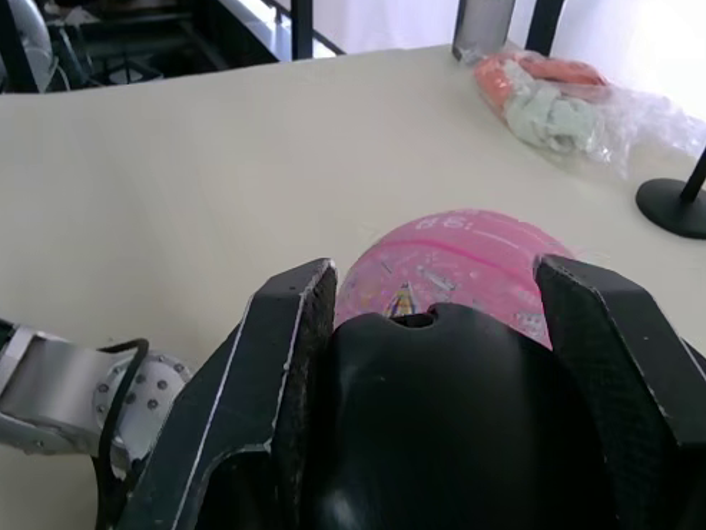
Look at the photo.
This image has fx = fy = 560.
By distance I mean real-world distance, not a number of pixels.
The straight-line distance between the spot at pixel (354,338) and the spot at pixel (602,93) is 70.8 centimetres.
The spot at pixel (7,390) sits 29.9 centimetres from the camera.
Looking through the camera, the spot at pixel (602,93) is about 67.6 centimetres away.
The camera is separated from the spot at pixel (354,338) by 8.3 centimetres.
In camera coordinates, the spot at pixel (507,364) has a depth of 7.6 centimetres.
A straight line from the spot at pixel (438,423) to the spot at pixel (16,444) would be 32.0 centimetres long.
